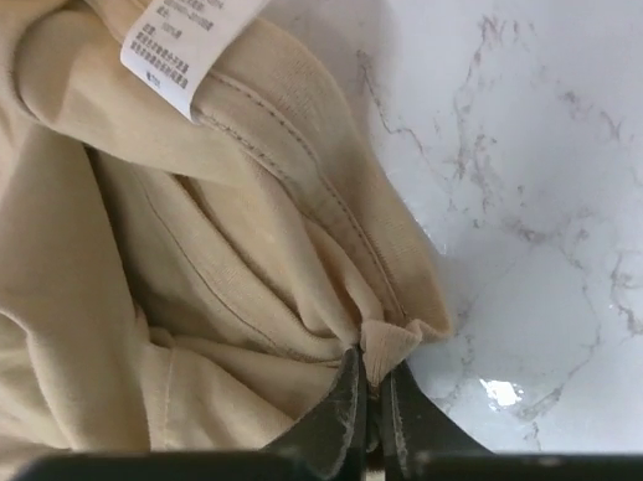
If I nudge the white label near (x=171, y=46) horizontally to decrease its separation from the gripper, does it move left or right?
right
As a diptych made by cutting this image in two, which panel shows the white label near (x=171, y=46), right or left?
left
